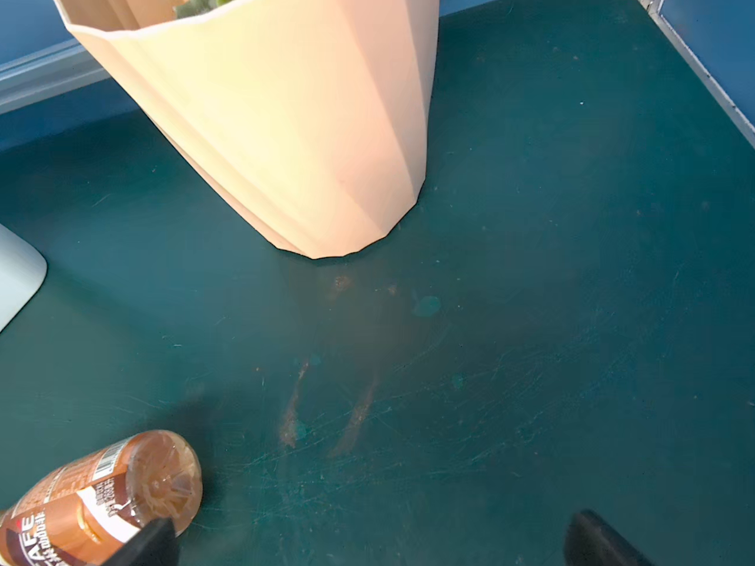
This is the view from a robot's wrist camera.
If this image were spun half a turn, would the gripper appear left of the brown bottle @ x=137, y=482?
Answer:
yes
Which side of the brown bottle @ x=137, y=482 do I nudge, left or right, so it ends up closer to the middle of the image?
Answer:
left
